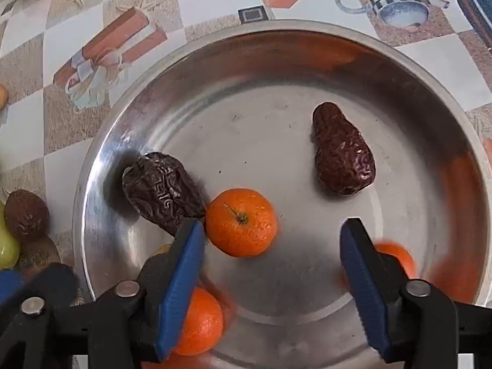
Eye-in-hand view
Reading the scene right to left like a line of text, which comes first, the dark brown date-like fruit @ x=343, y=157 or the small orange @ x=239, y=217?
Answer:
The dark brown date-like fruit.
Which vertical rule-of-thirds line is the dark brown date-like fruit @ x=343, y=157 nearer to: left or right?
Answer:
Right.
